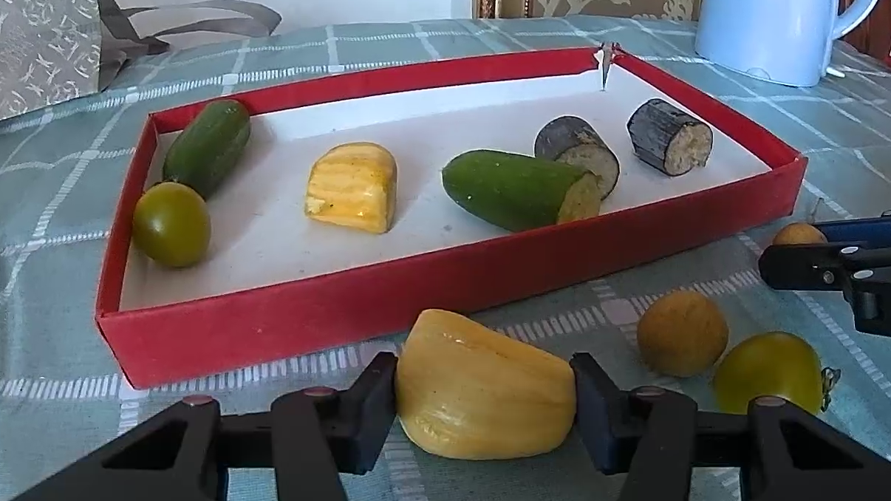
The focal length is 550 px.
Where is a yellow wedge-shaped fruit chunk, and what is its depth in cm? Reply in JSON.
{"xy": [475, 392], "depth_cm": 13.2}
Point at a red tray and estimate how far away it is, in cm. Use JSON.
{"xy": [471, 102], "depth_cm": 35.7}
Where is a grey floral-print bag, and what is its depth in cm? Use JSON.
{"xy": [65, 32], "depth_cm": 35.8}
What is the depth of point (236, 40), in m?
0.528
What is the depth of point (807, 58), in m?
0.485
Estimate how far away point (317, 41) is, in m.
0.517
